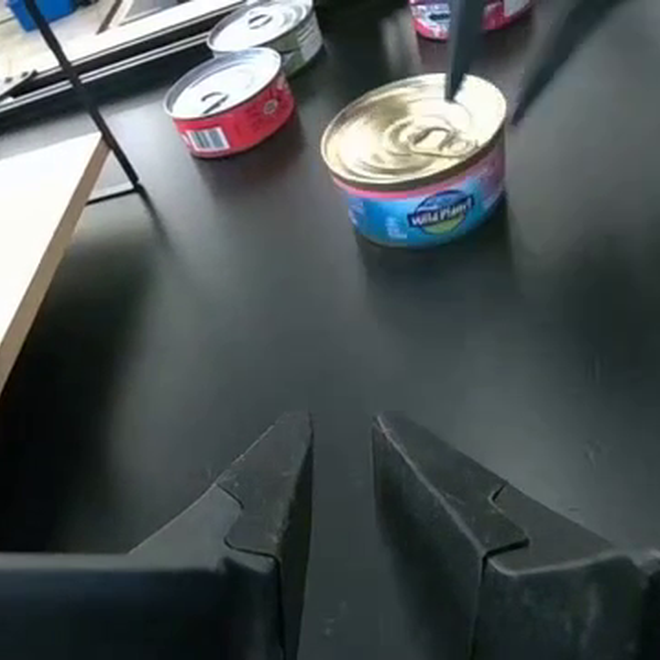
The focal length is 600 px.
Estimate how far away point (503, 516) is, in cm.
6.7
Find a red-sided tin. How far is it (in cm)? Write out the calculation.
Pixel: (230, 101)
Edge pixels: (178, 130), (283, 77)
Span in pixels = sqrt((283 - 178)^2 + (130 - 77)^2) = 118 px
True span: about 7.8 cm
Depth = focal length * true span / span in pixels = 600 * 7.8 / 118 = 39.7 cm
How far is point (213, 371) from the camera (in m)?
0.28
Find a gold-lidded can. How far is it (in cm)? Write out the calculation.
Pixel: (413, 147)
Edge pixels: (327, 161), (503, 161)
Span in pixels = 503 - 327 = 176 px
True span: about 7.9 cm
Depth = focal length * true span / span in pixels = 600 * 7.9 / 176 = 26.9 cm
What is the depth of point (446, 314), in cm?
25.3
